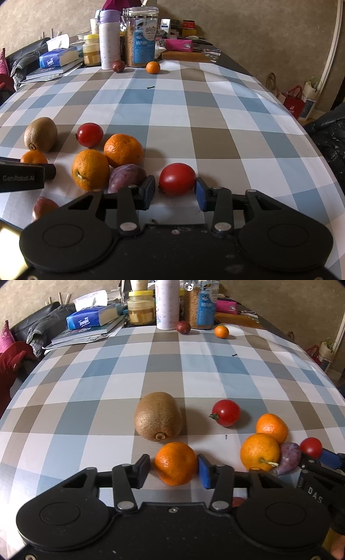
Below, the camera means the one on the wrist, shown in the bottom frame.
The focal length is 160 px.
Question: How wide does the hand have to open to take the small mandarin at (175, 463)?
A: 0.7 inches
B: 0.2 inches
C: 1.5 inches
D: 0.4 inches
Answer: C

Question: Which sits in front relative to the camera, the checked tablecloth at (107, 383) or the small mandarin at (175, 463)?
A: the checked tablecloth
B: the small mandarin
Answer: B

